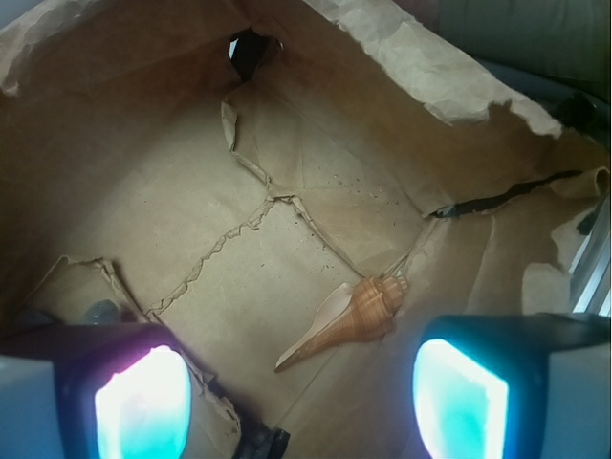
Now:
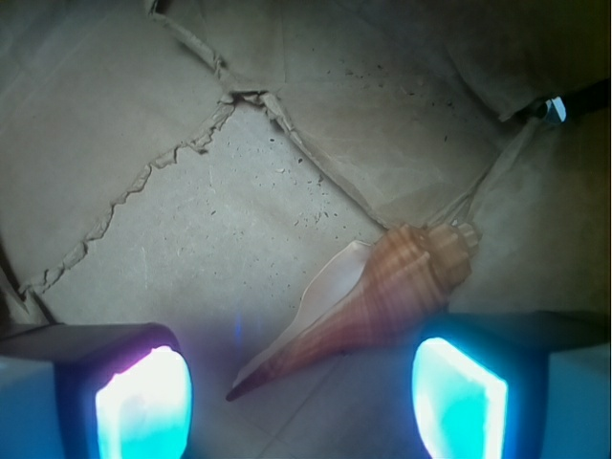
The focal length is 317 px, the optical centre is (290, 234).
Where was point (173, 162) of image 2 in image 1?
[238, 234]
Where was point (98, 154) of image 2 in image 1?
[191, 228]
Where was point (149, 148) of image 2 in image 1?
[223, 226]
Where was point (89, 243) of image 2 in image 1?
[188, 283]
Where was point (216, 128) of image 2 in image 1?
[263, 215]
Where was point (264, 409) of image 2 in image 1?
[295, 378]
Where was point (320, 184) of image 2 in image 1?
[324, 248]
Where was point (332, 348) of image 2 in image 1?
[333, 340]
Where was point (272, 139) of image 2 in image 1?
[296, 222]
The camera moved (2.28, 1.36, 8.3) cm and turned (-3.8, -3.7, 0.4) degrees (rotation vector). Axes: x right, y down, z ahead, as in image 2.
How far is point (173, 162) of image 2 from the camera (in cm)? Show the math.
In image 1: (238, 234)
Lens distortion: small
Without the rotation = (238, 234) rotated by (3.8, 3.7, -0.4) degrees = (259, 213)
Parallax in x = 259 - 173 = 86 px
Pixels from centre = 259 - 290 = -31 px
Depth = (focal length · move right - pixels from centre · move ahead) / parallax = (317 · 2.28 - (-31) · 8.3) / 86 = (722.76 - (-257.3)) / 86 = 980.06 / 86 = 11.4 cm
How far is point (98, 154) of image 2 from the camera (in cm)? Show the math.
In image 1: (191, 228)
Lens distortion: too large to triangulate
Depth by eye ≈ 11.5 cm
